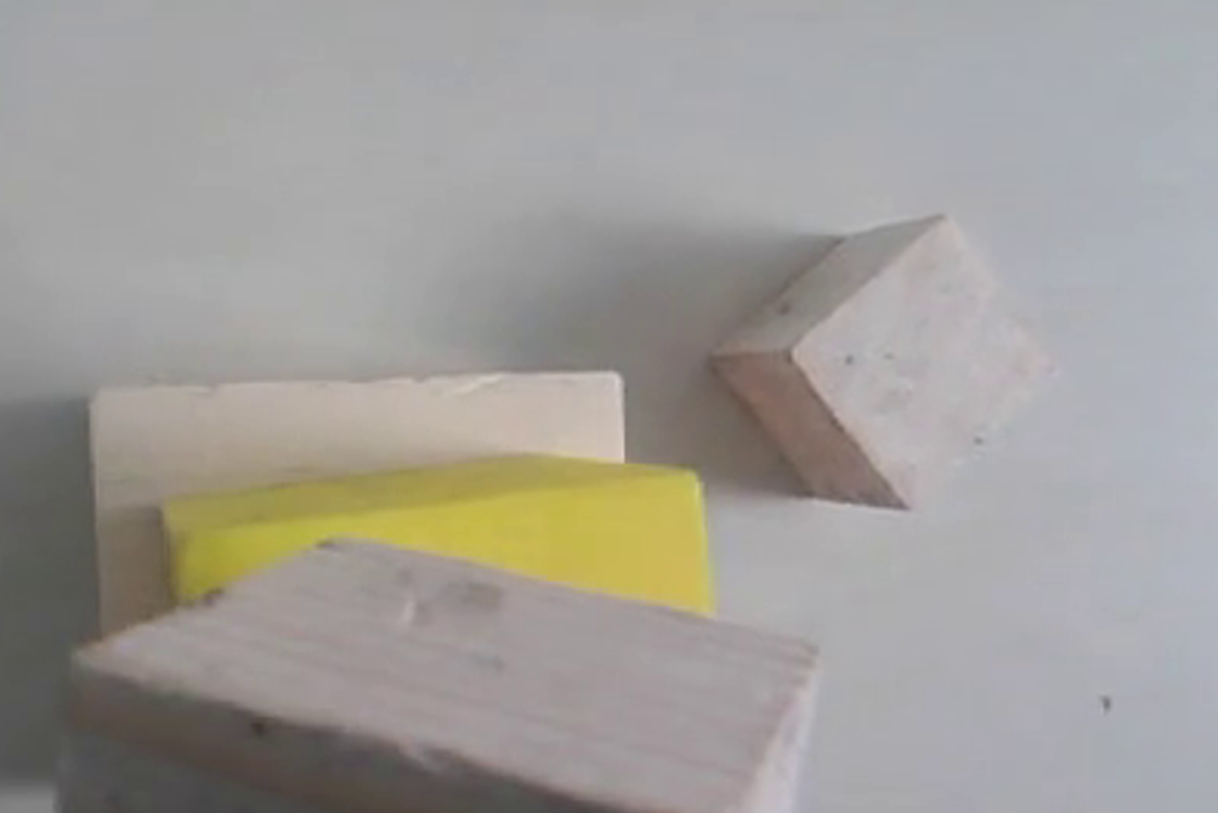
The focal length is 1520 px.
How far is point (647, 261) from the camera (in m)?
0.309
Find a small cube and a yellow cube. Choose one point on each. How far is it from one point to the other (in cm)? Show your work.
Small cube: pixel (888, 360), depth ≈ 27.8 cm
Yellow cube: pixel (595, 523), depth ≈ 17.0 cm
Offset across the image ≈ 7.5 cm
Depth offset = 27.8 − 17.0 = 10.8 cm
Distance = √(offset across the image² + depth offset²) = √(7.5² + 10.8²) = 13.1 cm
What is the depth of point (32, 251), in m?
0.290
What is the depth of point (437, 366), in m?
0.304
